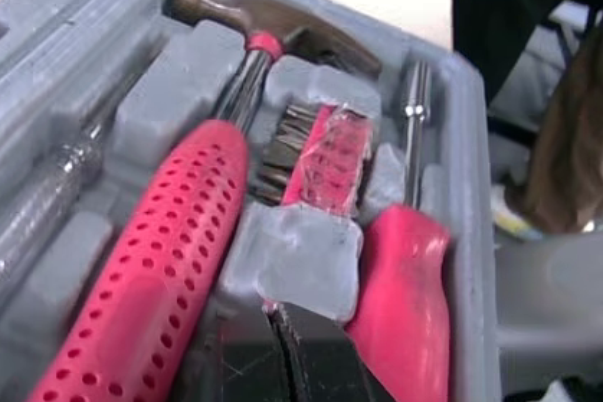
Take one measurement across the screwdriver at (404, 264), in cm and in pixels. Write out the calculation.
Actual size ~ 1.9 cm
Edges: (361, 264), (442, 264)
Apparent size = 442 - 361 = 81 px
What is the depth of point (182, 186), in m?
0.128
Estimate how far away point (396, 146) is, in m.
0.172
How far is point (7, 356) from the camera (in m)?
0.103
